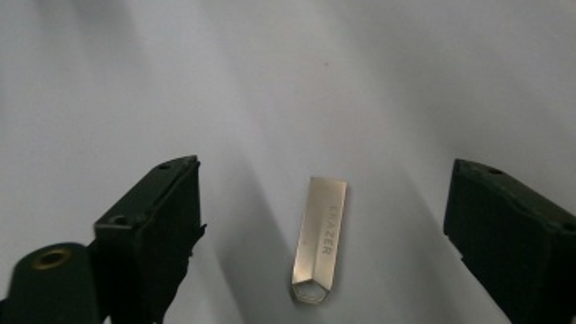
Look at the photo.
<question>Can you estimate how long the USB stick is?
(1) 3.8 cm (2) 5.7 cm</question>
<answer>1</answer>
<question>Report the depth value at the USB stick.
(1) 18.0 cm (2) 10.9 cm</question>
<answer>2</answer>
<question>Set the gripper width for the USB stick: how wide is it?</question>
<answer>1.2 cm</answer>
